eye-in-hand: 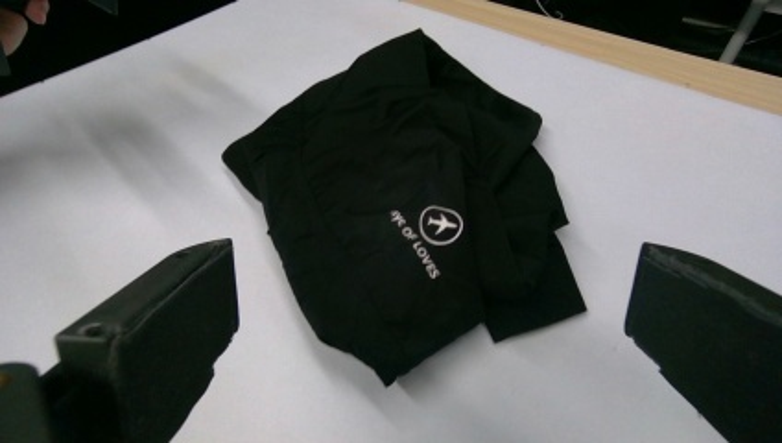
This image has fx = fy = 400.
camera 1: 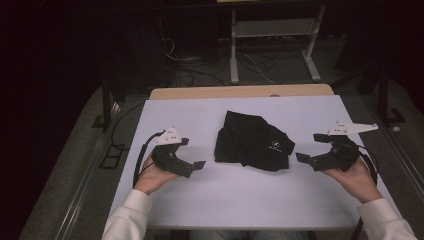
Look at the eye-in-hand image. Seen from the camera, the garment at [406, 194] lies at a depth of 22.2 cm.
